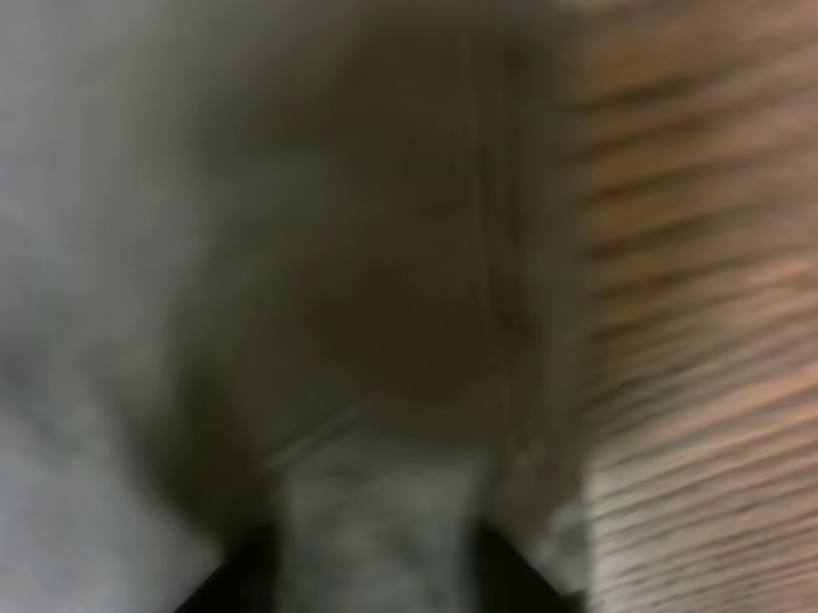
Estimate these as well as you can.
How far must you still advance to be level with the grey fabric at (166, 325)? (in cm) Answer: Roughly 0.9 cm.
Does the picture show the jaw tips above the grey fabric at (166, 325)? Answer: No.
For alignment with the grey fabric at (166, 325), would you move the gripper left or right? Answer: I'm going with left.
